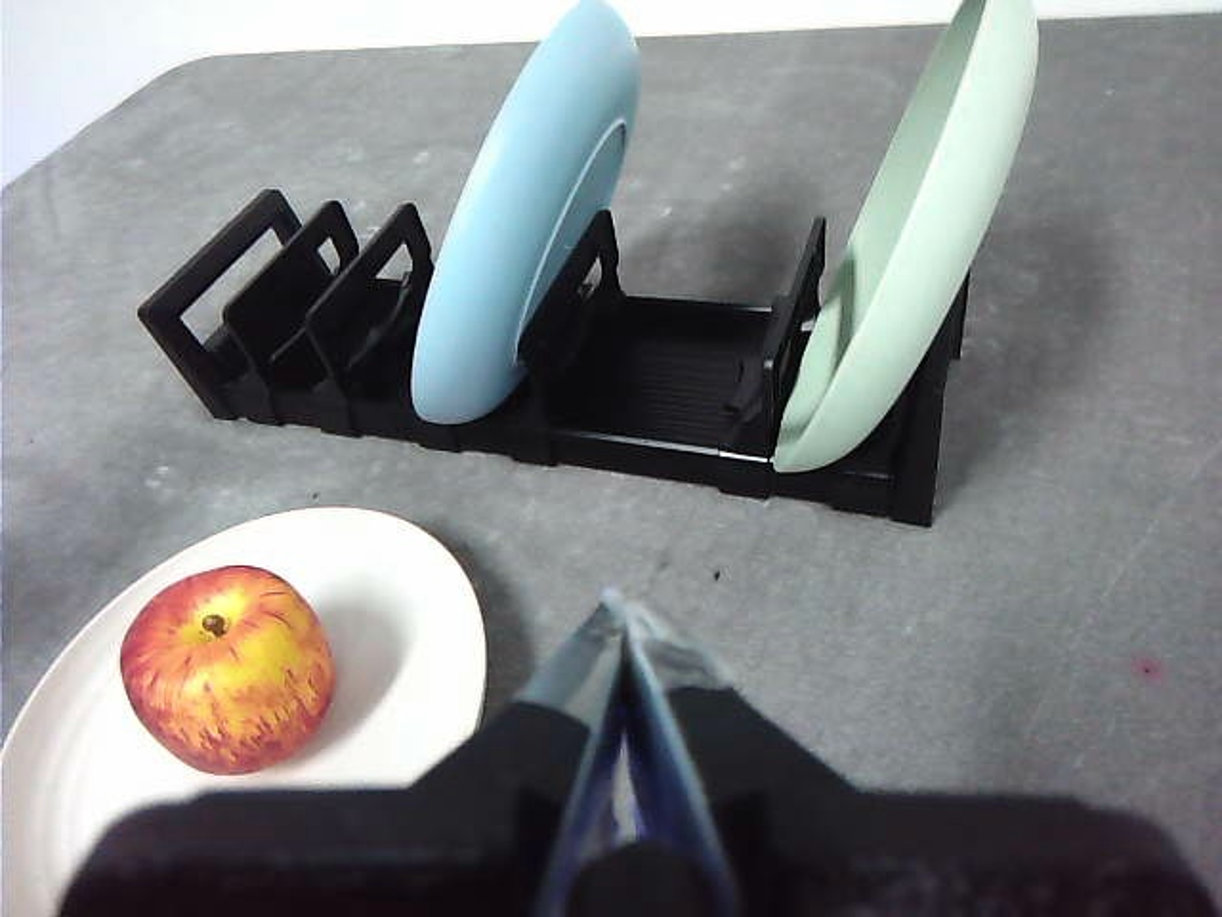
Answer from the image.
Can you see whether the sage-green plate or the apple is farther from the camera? The apple
